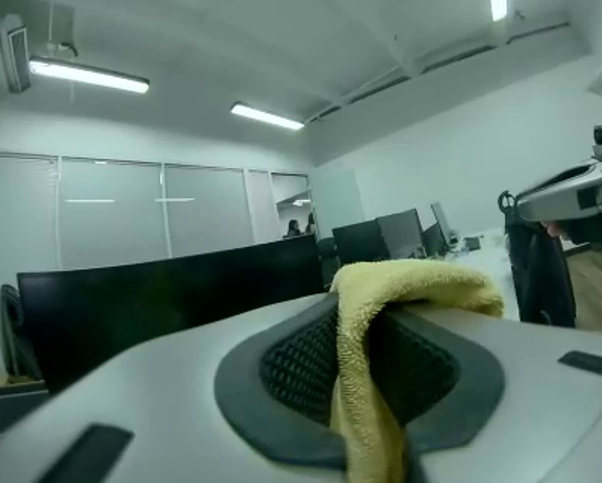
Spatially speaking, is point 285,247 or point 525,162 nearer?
point 285,247

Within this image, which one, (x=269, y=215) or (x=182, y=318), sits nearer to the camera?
(x=182, y=318)

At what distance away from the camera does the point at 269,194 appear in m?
3.714

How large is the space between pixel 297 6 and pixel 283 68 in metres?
0.935

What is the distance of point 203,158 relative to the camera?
9.696ft

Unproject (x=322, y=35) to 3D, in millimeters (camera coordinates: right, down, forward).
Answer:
(176, -2551, 2121)

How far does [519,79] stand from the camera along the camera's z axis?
1.781 metres

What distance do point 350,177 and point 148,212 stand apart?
3.110m

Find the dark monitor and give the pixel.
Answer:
[162, 296]

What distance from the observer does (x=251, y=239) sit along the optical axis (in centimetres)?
339.8

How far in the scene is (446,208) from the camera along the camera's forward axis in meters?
2.994

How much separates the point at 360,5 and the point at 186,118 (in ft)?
8.640

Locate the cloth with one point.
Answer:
(377, 405)

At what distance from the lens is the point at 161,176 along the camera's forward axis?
2.570 metres

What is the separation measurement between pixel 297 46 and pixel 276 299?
3.152m

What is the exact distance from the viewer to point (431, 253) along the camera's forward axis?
1.834 meters

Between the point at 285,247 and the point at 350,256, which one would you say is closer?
the point at 285,247

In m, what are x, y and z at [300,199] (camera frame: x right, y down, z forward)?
(-0.024, -0.773, 4.191)

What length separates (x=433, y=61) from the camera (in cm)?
245.5
